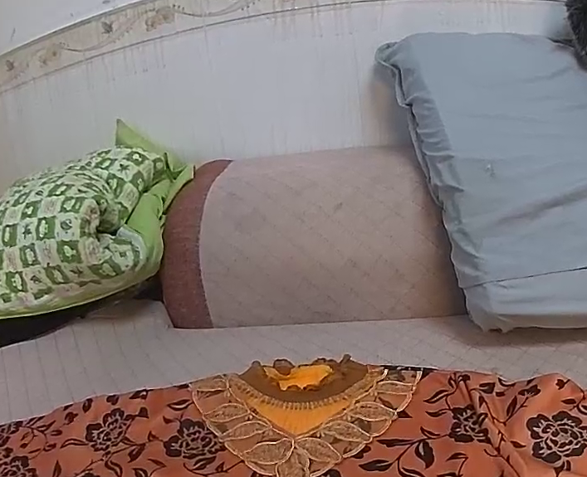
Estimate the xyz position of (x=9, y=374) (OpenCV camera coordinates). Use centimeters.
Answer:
(-49.3, 20.7, 75.4)

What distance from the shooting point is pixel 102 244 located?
75.7 centimetres

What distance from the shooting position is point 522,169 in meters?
0.668

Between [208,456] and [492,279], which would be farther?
[492,279]

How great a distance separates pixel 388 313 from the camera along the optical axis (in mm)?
795

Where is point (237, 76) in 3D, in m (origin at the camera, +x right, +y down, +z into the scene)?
(-0.123, -0.353, 1.060)

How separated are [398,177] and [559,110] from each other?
0.972 feet

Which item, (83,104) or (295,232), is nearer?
(295,232)

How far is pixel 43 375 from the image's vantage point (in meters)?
0.738

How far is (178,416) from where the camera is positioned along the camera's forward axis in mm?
579

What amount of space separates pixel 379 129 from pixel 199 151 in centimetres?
39.5

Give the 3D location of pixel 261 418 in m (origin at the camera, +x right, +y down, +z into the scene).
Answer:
(-0.039, 0.207, 0.563)

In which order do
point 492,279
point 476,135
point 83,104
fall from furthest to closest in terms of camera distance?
point 83,104, point 476,135, point 492,279

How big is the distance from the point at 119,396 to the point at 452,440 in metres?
0.433

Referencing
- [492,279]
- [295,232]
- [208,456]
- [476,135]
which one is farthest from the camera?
[295,232]

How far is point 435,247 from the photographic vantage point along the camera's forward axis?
2.522 feet

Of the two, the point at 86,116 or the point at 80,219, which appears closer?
the point at 80,219

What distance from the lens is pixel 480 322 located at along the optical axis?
654mm

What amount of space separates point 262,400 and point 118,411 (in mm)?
193

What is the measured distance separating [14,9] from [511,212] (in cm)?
124.0

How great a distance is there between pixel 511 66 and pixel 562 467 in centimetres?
67.2

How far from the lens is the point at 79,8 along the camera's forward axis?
1.059m

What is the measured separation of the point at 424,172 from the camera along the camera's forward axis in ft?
2.731
